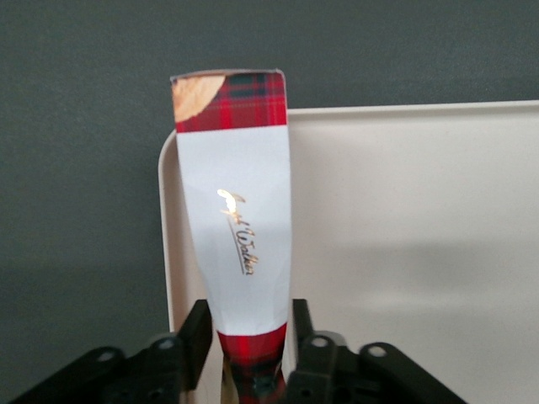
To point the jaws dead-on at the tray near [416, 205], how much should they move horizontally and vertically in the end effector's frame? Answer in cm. 10.3 cm to the right / 4.5 cm up
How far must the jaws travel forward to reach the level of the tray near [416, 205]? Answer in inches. 1.9 in
